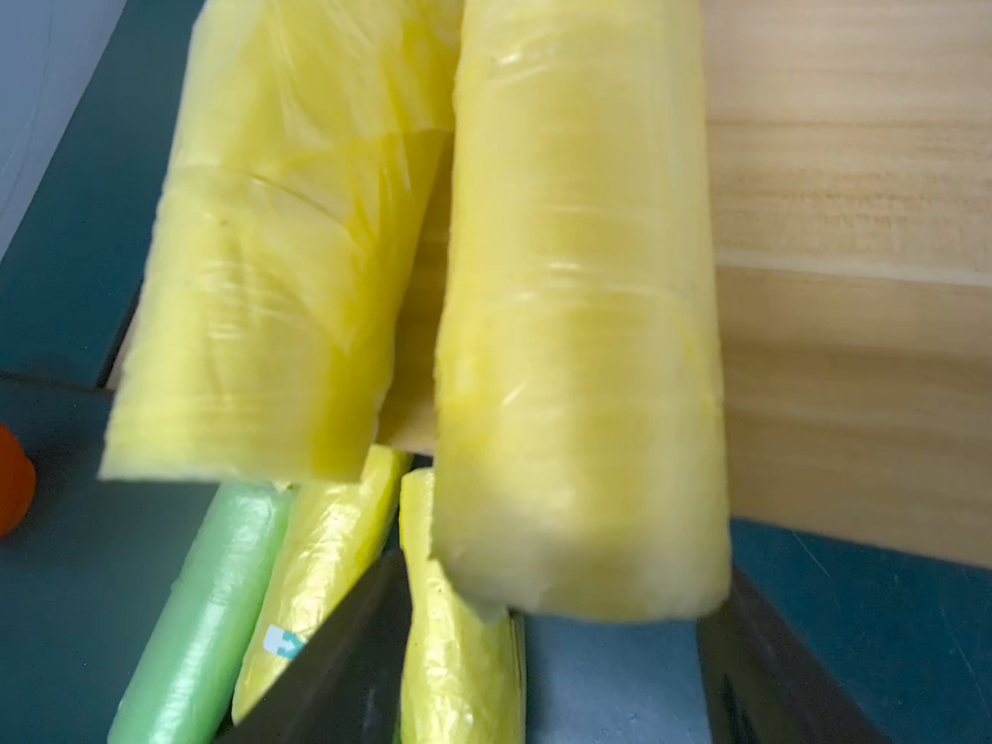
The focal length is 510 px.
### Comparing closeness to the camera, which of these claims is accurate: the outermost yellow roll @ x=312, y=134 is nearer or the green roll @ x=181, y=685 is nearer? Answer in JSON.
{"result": "the outermost yellow roll is nearer"}

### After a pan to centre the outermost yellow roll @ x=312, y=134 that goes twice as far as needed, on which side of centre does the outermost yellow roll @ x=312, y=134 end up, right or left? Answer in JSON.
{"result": "right"}

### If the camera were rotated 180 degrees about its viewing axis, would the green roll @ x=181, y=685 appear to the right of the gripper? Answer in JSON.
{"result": "yes"}

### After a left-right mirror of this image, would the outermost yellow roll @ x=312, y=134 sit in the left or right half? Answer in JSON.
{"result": "right"}

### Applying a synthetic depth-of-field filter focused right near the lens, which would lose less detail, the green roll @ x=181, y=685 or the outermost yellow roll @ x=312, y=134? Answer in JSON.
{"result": "the outermost yellow roll"}

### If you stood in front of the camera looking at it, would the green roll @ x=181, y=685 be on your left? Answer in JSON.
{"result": "no"}

